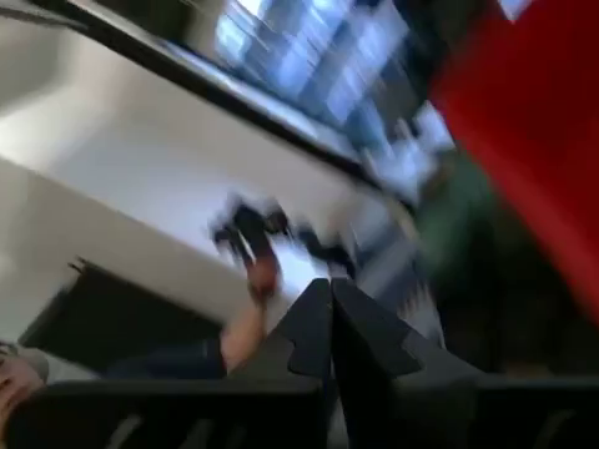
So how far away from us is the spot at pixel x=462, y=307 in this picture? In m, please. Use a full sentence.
In this image, the depth of the spot at pixel x=462, y=307 is roughly 0.605 m.
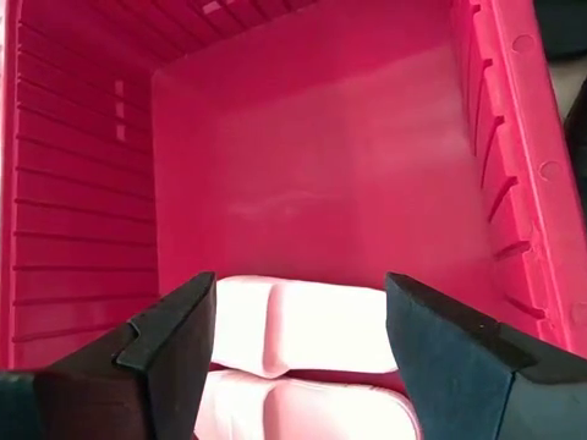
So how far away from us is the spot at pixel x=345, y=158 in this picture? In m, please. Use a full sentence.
In this image, the depth of the spot at pixel x=345, y=158 is roughly 0.431 m.
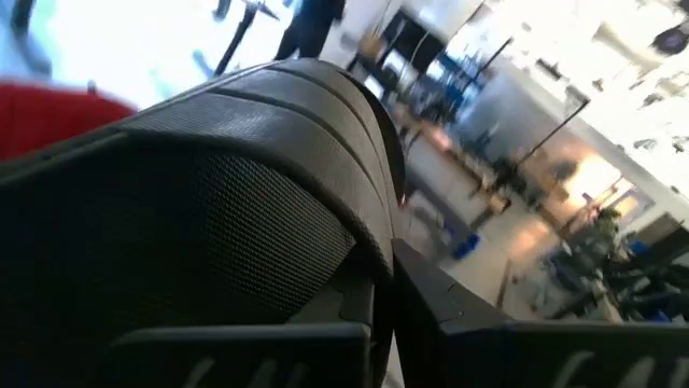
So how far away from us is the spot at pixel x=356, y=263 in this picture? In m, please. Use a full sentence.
In this image, the depth of the spot at pixel x=356, y=263 is roughly 0.085 m.
